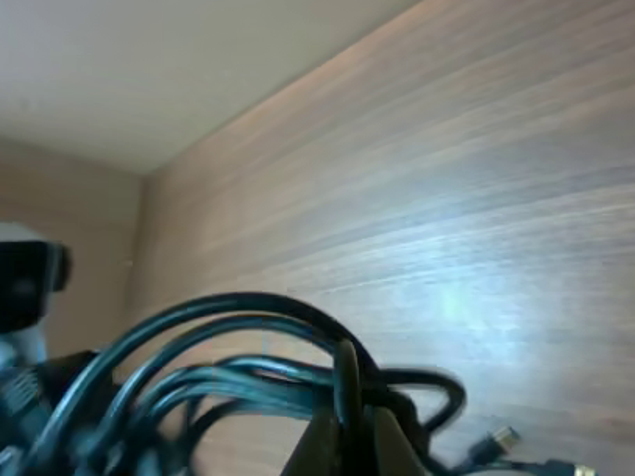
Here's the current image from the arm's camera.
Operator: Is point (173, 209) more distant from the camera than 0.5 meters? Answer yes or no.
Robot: Yes
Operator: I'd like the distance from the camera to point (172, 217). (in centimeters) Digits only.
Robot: 91.7
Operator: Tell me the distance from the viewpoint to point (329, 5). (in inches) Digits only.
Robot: 20.4
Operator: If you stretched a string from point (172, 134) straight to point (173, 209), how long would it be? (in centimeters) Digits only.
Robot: 13.3
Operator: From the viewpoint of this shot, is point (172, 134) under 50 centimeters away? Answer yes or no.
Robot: No
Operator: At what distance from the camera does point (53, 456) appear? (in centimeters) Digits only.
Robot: 19.6
